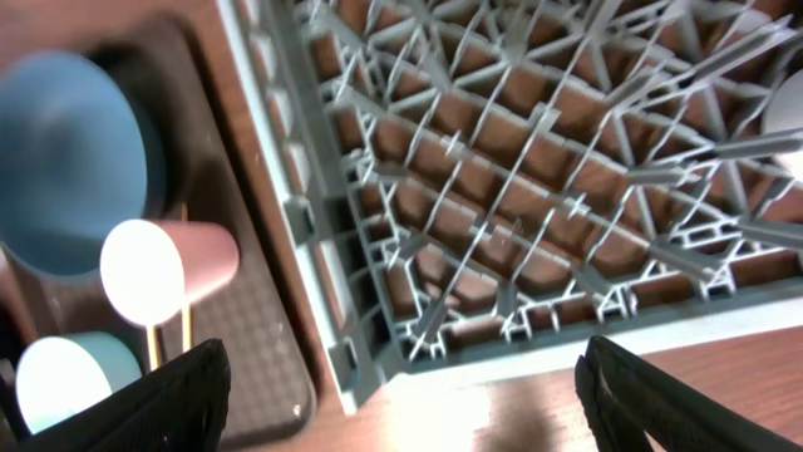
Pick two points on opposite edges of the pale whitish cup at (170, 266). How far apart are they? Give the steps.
Actual size ≈ 7.3 cm
Opposite edges: (170, 221), (170, 318)
Size in pixels = 318 - 221 = 97 px
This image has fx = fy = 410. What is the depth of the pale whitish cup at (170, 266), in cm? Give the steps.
Depth = focal length · actual size / size in pixels = 410 · 7.3 / 97 = 30.9 cm
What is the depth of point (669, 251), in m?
0.266
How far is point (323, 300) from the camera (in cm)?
25.2
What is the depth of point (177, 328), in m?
0.403
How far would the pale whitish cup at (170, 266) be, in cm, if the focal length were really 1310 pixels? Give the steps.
Depth = focal length · actual size / size in pixels = 1310 · 7.3 / 97 = 98.6 cm
